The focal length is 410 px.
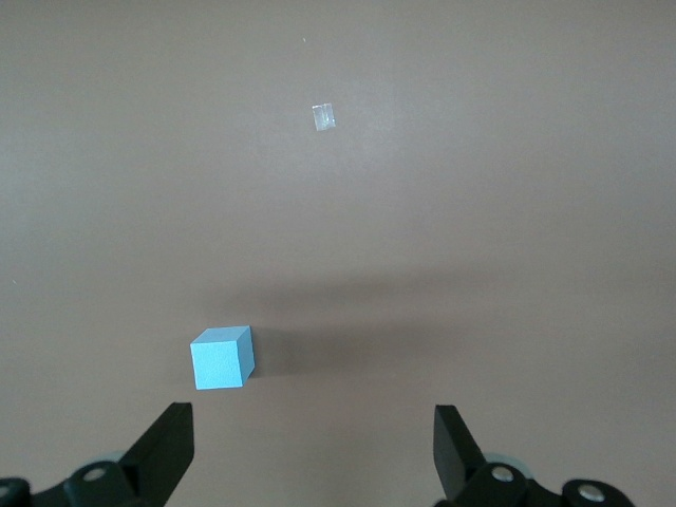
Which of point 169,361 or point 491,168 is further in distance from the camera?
point 169,361

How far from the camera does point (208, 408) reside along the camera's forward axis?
58.0cm

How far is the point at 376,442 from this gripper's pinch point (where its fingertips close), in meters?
0.46

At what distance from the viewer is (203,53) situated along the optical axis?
1.632ft

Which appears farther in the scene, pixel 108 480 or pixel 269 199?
pixel 269 199

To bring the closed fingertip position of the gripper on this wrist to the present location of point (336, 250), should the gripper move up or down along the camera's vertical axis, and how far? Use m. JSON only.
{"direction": "up", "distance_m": 0.072}

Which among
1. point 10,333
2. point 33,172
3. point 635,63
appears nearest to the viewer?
point 635,63

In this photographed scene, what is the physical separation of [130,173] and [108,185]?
35mm

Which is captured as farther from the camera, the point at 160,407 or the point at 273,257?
the point at 160,407

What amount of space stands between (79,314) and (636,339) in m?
0.76

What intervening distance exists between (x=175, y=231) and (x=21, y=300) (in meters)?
0.25

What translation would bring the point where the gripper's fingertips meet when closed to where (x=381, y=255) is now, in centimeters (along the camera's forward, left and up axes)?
(36.8, -6.3, 6.6)

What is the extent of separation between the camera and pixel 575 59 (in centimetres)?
48.2

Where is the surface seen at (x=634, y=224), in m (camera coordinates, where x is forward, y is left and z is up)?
(0.512, -0.370, 0.042)

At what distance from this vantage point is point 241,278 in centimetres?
54.5

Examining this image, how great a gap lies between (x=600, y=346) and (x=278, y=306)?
0.43 metres

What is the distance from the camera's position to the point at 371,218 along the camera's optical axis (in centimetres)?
52.4

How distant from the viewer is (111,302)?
55.9cm

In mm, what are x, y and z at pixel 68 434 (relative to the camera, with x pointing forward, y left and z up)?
(597, 402, -260)

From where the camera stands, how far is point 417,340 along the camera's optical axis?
0.55 metres

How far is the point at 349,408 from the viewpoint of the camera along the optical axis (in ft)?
1.87

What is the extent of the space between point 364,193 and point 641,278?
373 mm

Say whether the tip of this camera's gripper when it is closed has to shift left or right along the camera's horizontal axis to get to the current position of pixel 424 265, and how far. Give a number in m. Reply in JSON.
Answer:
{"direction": "right", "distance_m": 0.118}

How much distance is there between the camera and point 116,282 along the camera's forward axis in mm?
554

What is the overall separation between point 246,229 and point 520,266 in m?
0.36

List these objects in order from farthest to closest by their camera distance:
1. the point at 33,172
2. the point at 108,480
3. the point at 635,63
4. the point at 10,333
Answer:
the point at 10,333, the point at 33,172, the point at 635,63, the point at 108,480

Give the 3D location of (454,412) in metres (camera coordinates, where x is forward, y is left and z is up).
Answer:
(0.141, -0.039, -0.054)
